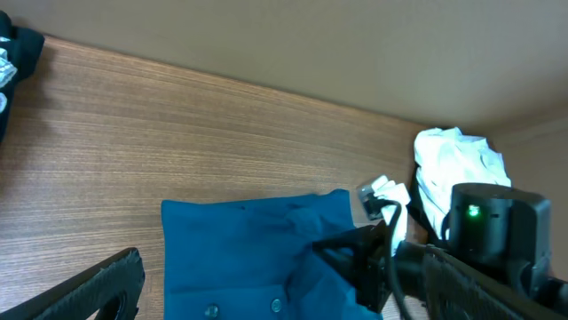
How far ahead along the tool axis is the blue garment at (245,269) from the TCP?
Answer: The blue garment at (245,269): 18.1 cm.
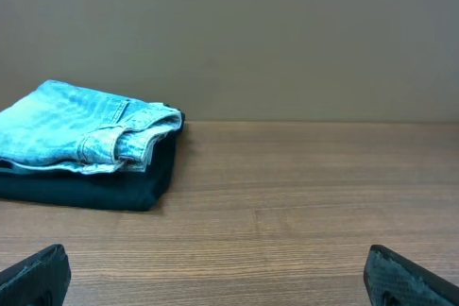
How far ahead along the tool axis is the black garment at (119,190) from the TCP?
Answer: The black garment at (119,190): 24.6 cm.
